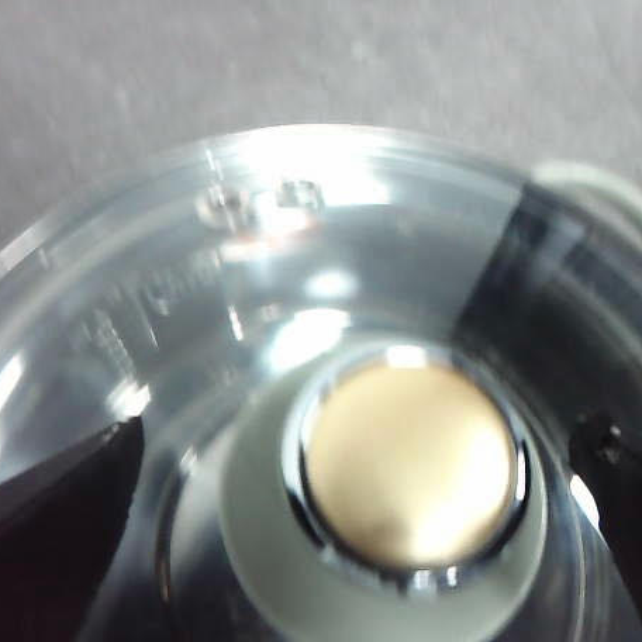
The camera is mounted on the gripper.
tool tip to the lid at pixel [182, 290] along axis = 10 centimetres.
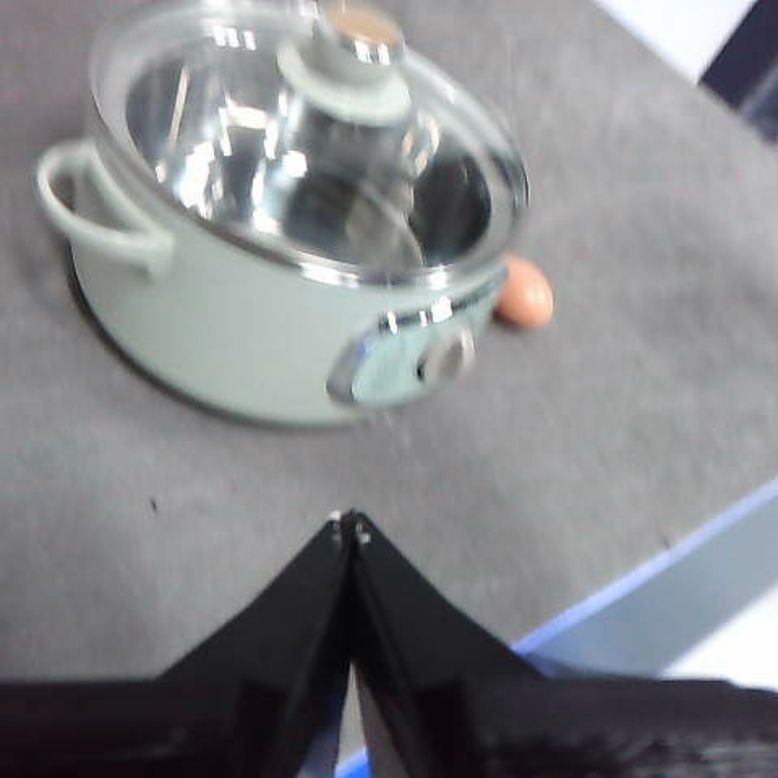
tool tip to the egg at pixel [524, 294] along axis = 42 centimetres.
